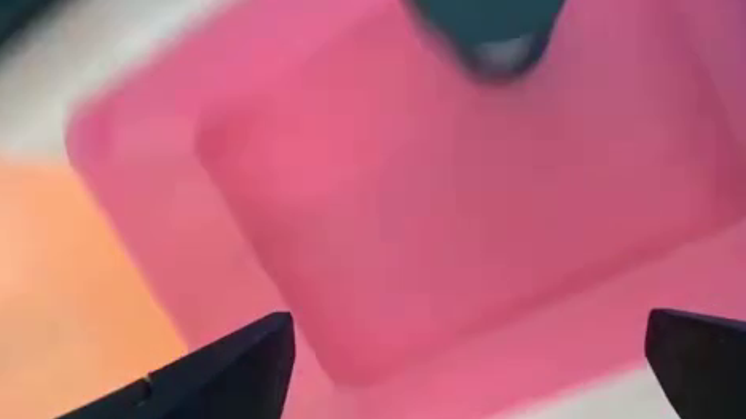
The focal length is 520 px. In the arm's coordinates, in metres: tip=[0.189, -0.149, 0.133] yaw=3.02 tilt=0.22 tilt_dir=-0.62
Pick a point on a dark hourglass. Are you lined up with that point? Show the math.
Dark hourglass: pixel (490, 15)
Spot straight below the gripper: (509, 209)
Error right in the picture ≈ -0.005 m
Error up in the picture ≈ 0.070 m
Picture right, in the arm's axes = (cos(yaw), sin(yaw)) = (cos(3.02), sin(3.02)) = (-0.993, 0.121)
Picture up, in the arm's axes = (-sin(yaw), cos(yaw)) = (-0.121, -0.993)
Move = error right × picture right + error up × picture up = -0.005 × (-0.993, 0.121) + 0.070 × (-0.121, -0.993) = (-0.004, -0.070) m
Goal = tip + move = (0.189, -0.149) + (-0.004, -0.070) = (0.185, -0.219) m
Distance to move = √((-0.004)² + (-0.070)²) = 0.070 m
Lined up (within 0.02 m)? 0.070 ≥ 0.02, so no
